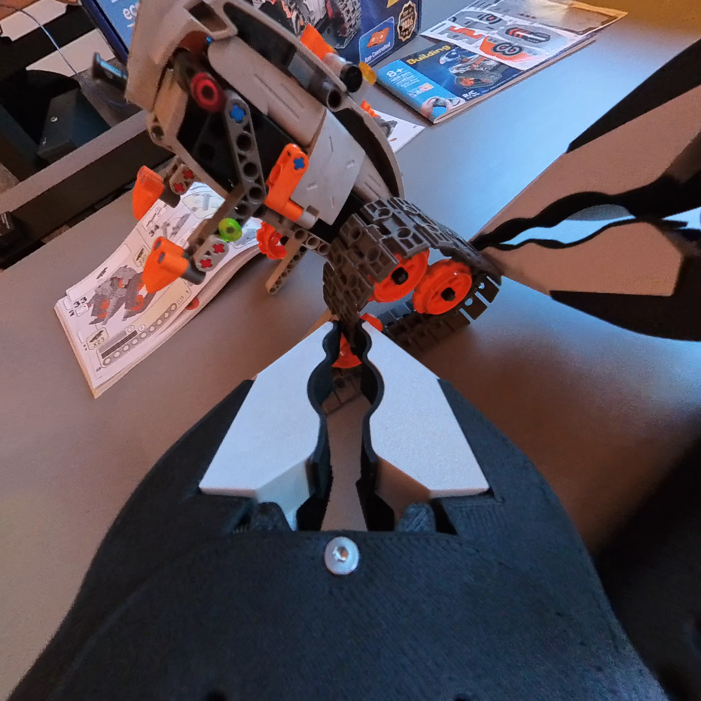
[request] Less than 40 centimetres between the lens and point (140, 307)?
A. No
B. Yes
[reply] B
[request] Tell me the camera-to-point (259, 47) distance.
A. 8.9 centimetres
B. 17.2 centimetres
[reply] A
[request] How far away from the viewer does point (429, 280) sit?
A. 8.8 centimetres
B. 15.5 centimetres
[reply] B
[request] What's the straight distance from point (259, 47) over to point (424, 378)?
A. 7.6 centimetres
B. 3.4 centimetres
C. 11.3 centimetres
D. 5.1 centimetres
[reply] C
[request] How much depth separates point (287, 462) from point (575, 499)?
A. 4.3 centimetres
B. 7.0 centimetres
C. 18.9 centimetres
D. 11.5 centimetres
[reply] B
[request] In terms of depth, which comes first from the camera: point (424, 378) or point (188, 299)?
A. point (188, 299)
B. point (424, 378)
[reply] B
